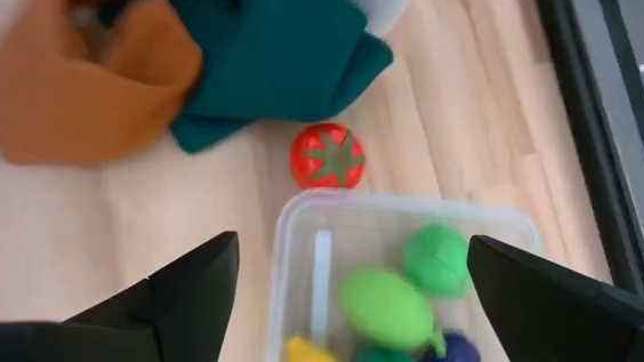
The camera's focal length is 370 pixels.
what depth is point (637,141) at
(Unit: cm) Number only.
32.0
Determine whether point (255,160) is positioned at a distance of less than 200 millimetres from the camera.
no
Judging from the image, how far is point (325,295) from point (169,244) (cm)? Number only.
12.4
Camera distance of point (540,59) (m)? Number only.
0.338
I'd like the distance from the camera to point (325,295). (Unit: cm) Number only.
28.3
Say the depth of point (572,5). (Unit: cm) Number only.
32.8
